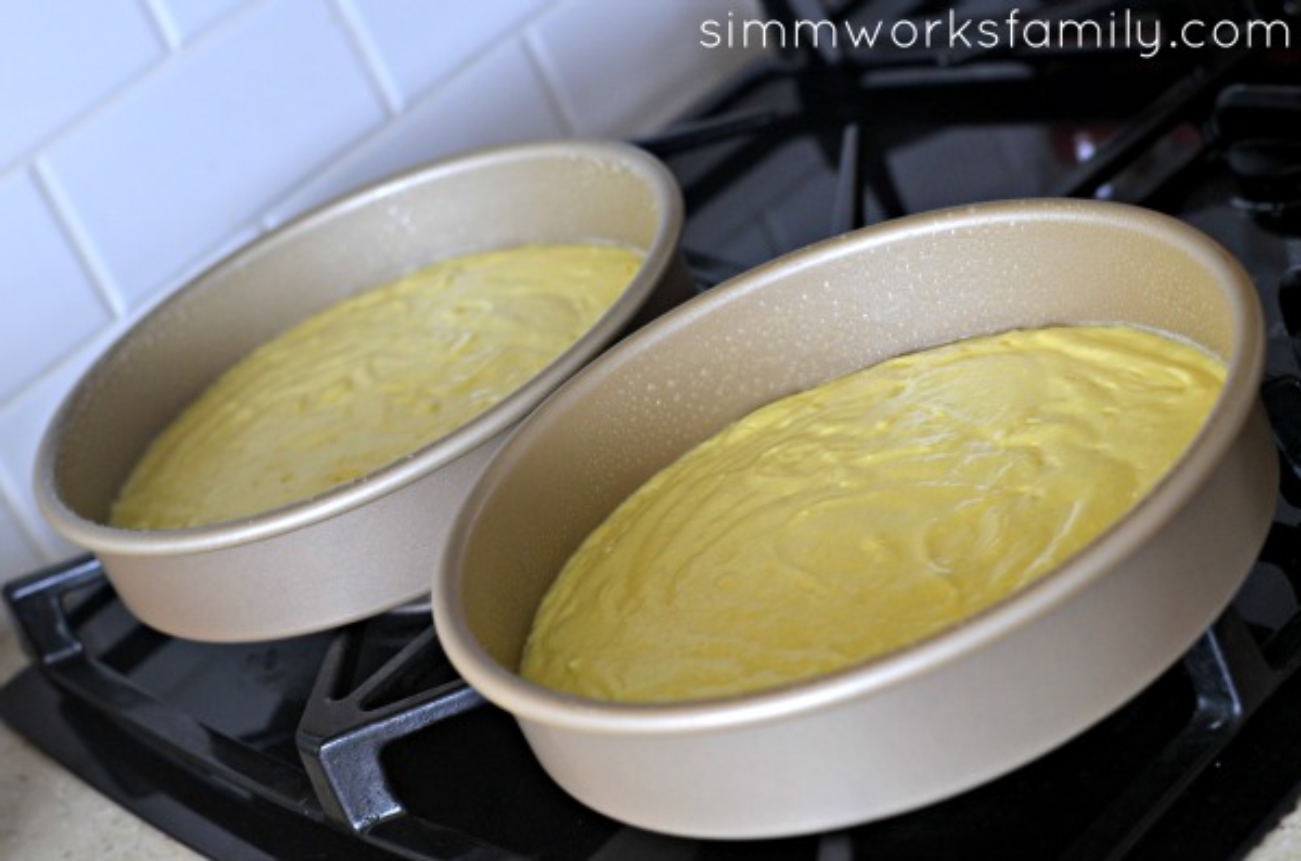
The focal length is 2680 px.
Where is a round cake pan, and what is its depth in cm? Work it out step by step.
Location: (939, 675)
Opposite edges: (484, 695), (1258, 350)
Size in pixels = sqrt((1258 - 484)^2 + (695 - 350)^2) = 847 px
Physical size: about 22.9 cm
Depth = focal length * physical size / size in pixels = 2680 * 22.9 / 847 = 72.5 cm
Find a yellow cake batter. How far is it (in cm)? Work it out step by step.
Location: (866, 510)
Opposite edges: (527, 660), (1217, 361)
Size in pixels = sqrt((1217 - 527)^2 + (660 - 361)^2) = 752 px
Physical size: about 22.6 cm
Depth = focal length * physical size / size in pixels = 2680 * 22.6 / 752 = 80.5 cm
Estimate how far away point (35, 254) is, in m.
1.02
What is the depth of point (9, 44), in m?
1.00
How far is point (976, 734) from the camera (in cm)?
69.5
